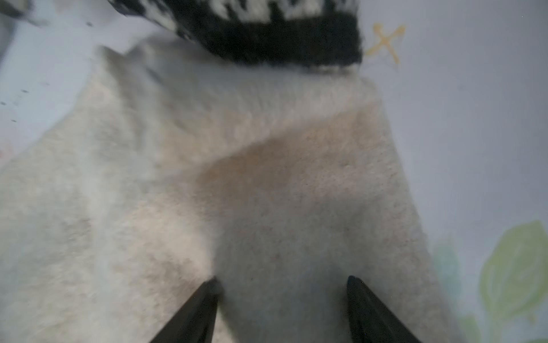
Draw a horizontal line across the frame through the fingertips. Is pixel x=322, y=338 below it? Yes.
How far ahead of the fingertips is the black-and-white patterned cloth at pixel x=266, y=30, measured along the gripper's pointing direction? 0.034 m.
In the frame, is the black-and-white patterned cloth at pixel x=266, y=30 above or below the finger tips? Above.
